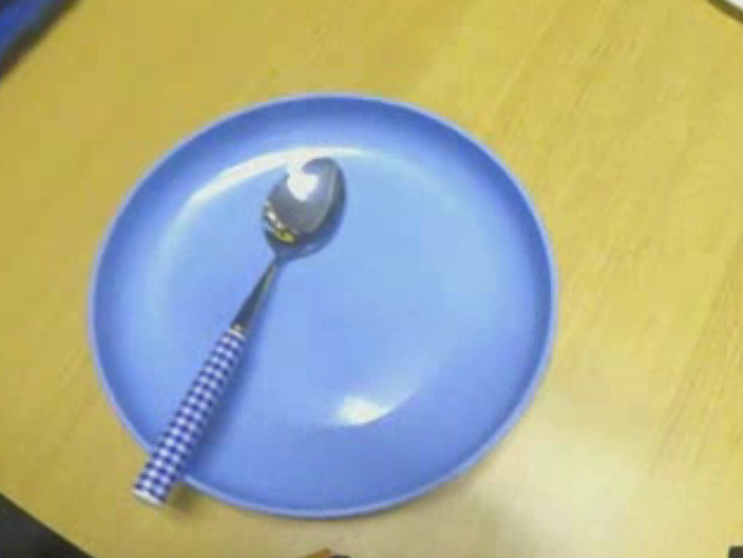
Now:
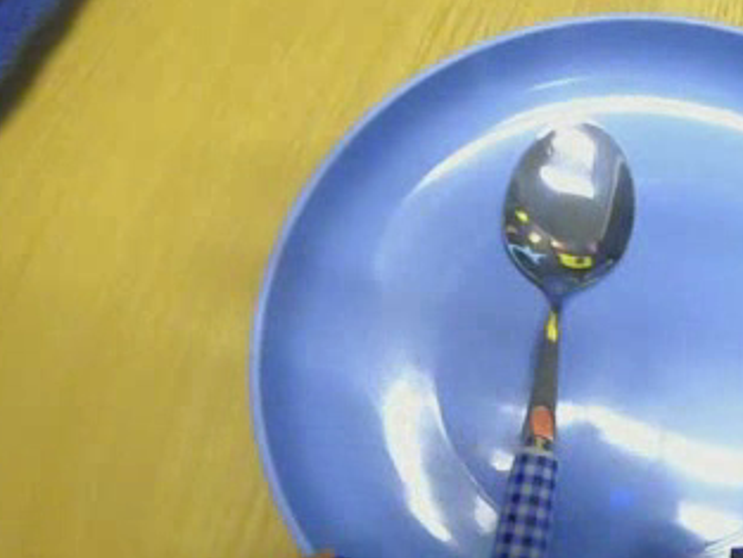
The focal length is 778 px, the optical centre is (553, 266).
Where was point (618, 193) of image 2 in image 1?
[334, 202]
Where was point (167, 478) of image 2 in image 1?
[30, 332]
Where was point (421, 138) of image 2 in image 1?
[226, 151]
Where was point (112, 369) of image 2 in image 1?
[16, 262]
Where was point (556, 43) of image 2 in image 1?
[322, 107]
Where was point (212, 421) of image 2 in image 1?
[65, 302]
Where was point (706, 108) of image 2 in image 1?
[401, 161]
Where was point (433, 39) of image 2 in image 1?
[260, 92]
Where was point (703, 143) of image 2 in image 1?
[395, 182]
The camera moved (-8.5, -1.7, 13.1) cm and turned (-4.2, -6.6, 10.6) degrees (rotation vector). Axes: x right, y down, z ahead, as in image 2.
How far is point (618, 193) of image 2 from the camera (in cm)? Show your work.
In image 1: (334, 202)
Lens distortion: too large to triangulate
Depth by eye ≈ 21.4 cm
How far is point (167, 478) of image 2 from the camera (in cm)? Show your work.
In image 1: (30, 332)
Lens distortion: too large to triangulate
Depth by eye ≈ 19.4 cm
